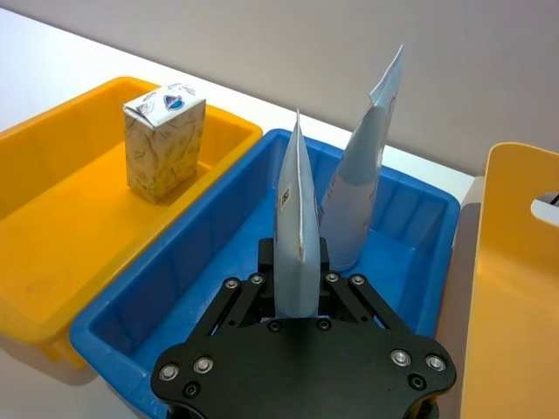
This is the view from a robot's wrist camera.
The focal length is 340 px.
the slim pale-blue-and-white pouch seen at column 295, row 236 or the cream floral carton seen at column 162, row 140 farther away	The cream floral carton
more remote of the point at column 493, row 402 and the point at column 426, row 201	The point at column 426, row 201
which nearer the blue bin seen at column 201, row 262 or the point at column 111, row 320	The point at column 111, row 320
